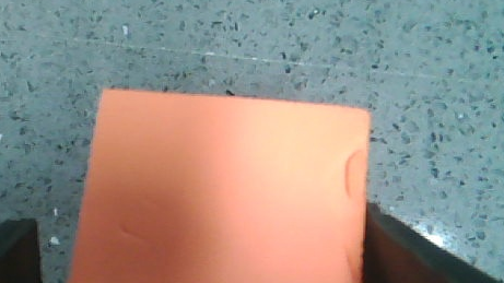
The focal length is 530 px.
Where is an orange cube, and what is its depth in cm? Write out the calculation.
Pixel: (217, 260)
Edge pixels: (80, 216), (361, 255)
Size in the image = √((361 − 80)² + (255 − 216)²) = 284 px
Physical size ≈ 6.0 cm
Depth = focal length × physical size / size in the image = 530 × 6.0 / 284 = 11.2 cm
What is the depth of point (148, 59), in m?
0.19
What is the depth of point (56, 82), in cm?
19.2
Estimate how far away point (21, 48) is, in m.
0.20
